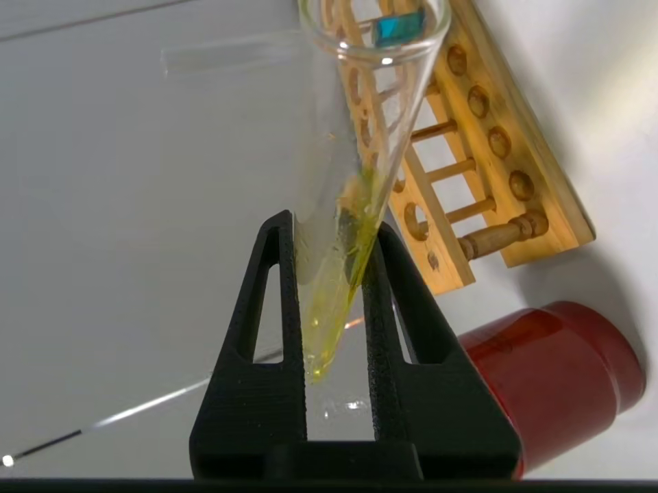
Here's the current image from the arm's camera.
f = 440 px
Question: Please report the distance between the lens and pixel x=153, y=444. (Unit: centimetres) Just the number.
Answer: 38.7

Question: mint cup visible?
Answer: no

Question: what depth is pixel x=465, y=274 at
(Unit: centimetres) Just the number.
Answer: 23.5

